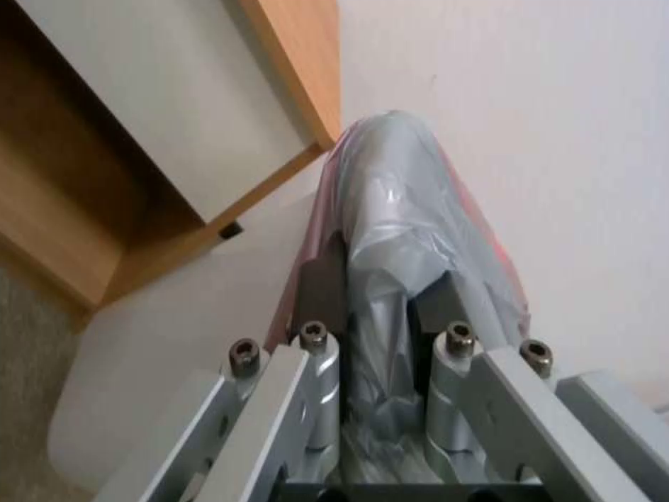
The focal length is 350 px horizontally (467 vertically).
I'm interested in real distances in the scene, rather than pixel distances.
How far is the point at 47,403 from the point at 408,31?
2.155 feet

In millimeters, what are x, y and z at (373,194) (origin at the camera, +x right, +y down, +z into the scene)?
(13, -14, 113)

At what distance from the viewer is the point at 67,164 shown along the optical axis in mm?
482

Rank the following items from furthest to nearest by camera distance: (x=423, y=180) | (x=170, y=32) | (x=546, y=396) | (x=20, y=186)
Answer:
(x=20, y=186) > (x=170, y=32) > (x=423, y=180) > (x=546, y=396)

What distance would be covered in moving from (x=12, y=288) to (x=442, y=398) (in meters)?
0.55

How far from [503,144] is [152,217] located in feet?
2.12

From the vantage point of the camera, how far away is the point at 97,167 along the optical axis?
1.708 ft

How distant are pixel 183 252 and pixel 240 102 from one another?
0.572 ft

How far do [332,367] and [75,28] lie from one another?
0.29m

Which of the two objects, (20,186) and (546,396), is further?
(20,186)

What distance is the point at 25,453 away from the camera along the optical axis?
1.333 ft

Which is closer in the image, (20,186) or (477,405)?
(477,405)

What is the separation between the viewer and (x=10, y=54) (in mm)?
456

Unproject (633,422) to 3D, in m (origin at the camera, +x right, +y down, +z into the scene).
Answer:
(0.059, 0.025, 0.067)

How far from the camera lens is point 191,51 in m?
0.26

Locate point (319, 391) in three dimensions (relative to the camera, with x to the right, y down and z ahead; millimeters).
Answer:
(-4, 28, 92)

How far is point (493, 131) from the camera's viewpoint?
67.3cm

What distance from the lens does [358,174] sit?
119 millimetres

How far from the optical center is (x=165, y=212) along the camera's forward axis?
48.2cm

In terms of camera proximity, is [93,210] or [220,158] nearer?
[220,158]

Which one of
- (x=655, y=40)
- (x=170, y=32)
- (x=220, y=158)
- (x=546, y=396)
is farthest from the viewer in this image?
(x=655, y=40)

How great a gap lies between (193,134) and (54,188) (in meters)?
0.29

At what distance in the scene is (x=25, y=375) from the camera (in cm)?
42.5
